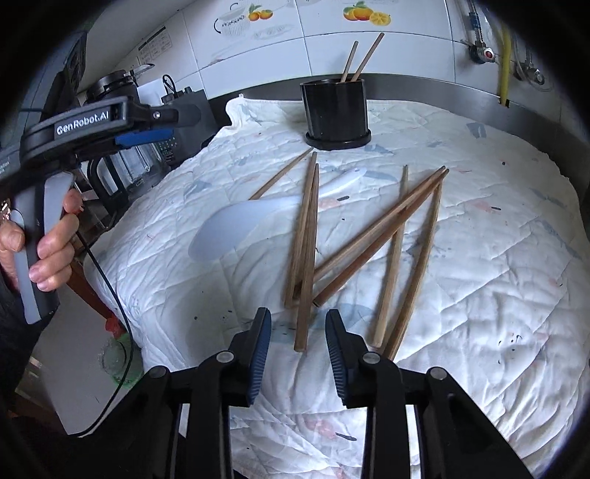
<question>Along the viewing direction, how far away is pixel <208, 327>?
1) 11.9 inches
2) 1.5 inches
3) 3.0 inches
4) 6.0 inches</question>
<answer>4</answer>
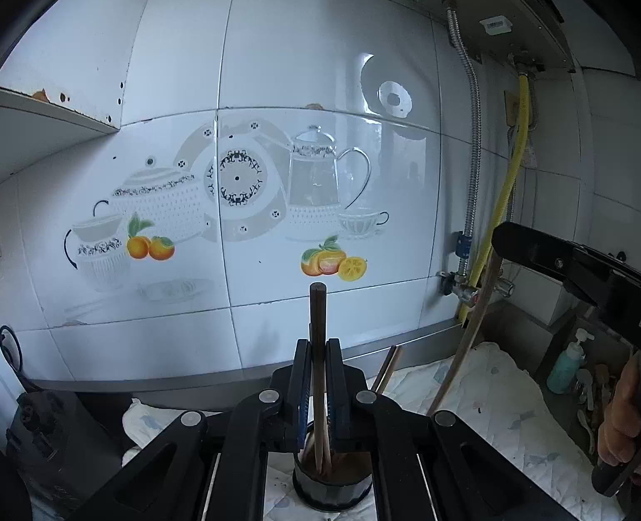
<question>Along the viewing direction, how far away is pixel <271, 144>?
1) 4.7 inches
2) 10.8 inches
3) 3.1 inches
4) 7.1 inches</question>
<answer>2</answer>
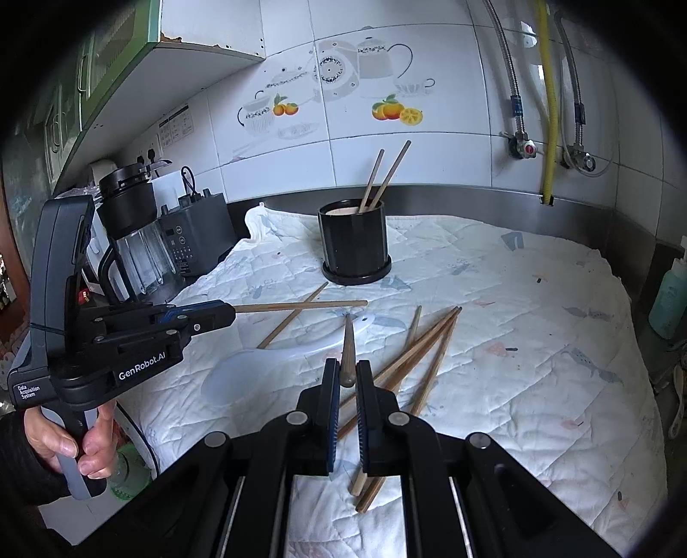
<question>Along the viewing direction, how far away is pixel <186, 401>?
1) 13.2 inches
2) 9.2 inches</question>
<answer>2</answer>
